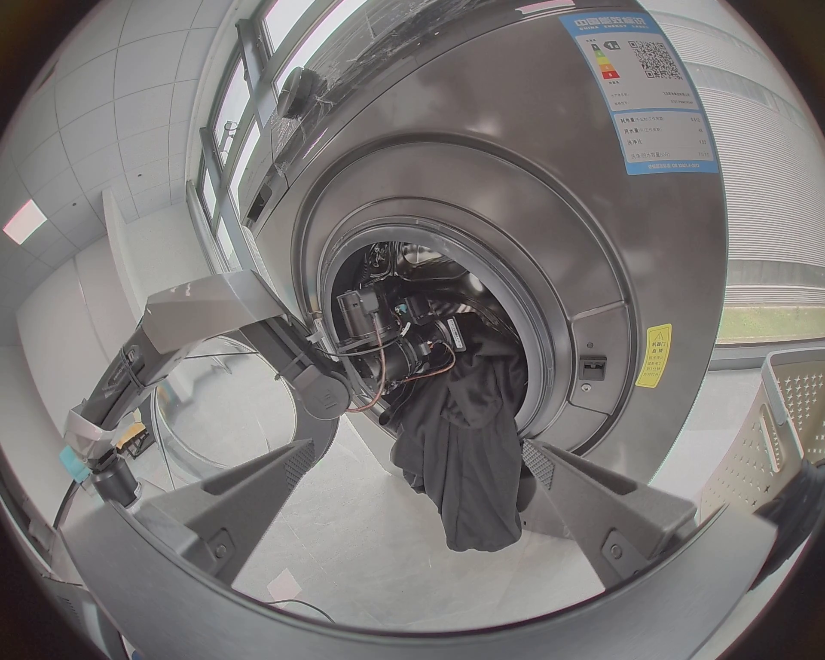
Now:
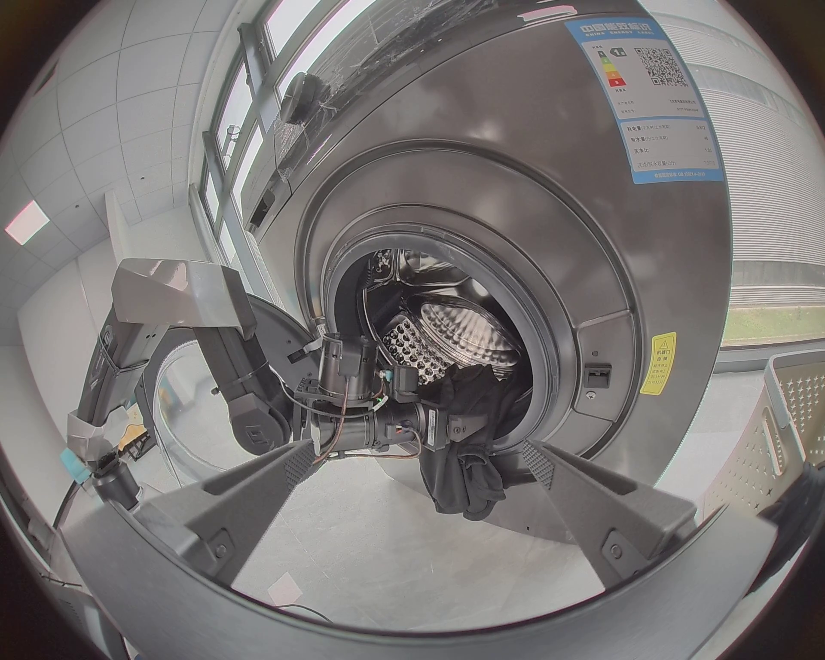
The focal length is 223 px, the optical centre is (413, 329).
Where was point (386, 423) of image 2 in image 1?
moved
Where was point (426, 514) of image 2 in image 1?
[423, 509]
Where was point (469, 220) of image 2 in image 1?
[466, 213]
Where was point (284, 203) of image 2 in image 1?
[281, 197]
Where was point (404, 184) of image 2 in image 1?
[401, 177]
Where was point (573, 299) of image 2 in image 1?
[569, 292]
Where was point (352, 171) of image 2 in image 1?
[349, 164]
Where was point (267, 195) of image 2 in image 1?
[264, 190]
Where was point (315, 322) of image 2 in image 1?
[312, 317]
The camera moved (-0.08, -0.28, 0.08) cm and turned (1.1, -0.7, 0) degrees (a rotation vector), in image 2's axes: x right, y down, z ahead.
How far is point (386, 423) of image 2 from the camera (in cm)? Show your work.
Match in image 1: it moved, so can't triangulate
Depth ≈ 21.8 cm
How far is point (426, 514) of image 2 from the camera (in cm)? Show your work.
Match in image 1: (423, 509)
Lens distortion: too large to triangulate
Depth ≈ 48.7 cm
